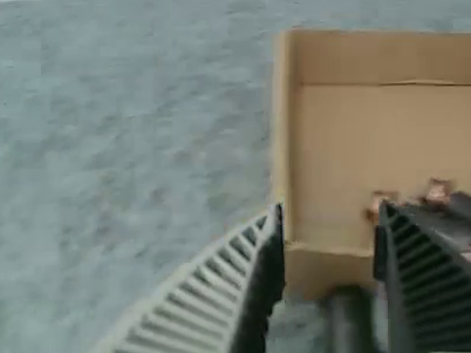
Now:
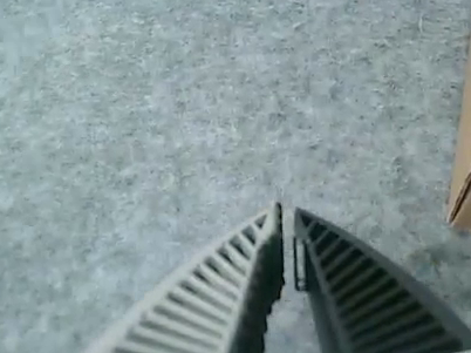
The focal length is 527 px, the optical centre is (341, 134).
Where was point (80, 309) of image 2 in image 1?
out of view
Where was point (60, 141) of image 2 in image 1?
out of view
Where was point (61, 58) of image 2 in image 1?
out of view
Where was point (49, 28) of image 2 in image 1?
out of view
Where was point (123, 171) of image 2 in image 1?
out of view
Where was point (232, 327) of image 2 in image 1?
on the gripper
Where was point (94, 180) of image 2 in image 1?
out of view
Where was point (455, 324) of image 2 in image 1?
on the gripper
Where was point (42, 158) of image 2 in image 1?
out of view
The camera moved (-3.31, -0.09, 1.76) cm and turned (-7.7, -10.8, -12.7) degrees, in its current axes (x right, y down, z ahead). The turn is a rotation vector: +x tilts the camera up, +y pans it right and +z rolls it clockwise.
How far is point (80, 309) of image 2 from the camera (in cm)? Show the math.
Same point in image 1: out of view, so can't triangulate
Estimated depth ≈ 17.2 cm
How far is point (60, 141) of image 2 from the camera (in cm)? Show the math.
Same point in image 1: out of view, so can't triangulate
Estimated depth ≈ 20.6 cm
